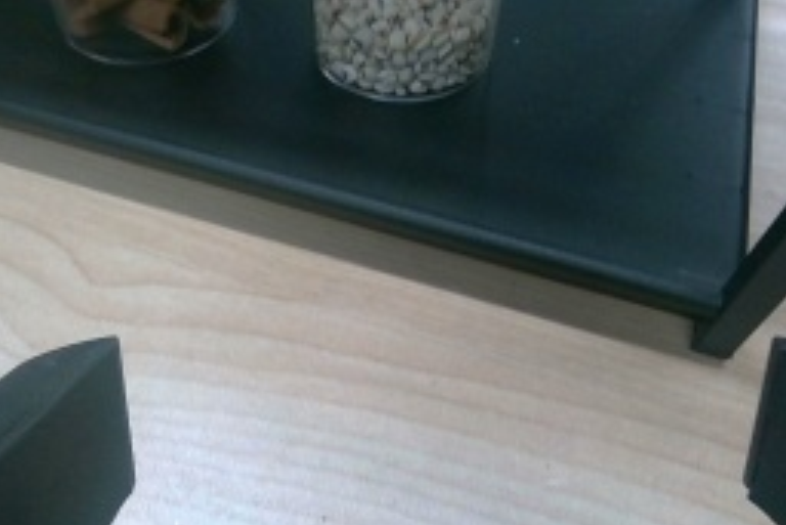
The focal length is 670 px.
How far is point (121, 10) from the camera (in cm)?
22.0
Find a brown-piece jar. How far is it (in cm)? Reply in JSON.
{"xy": [136, 1], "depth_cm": 21.8}
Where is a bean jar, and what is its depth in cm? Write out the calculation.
Location: (406, 19)
Edge pixels: (314, 24), (495, 24)
Span in the image = 495 − 314 = 181 px
Physical span ≈ 5.9 cm
Depth = focal length × physical span / span in the image = 670 × 5.9 / 181 = 21.8 cm
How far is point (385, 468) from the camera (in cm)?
16.4
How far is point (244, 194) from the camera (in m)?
0.21
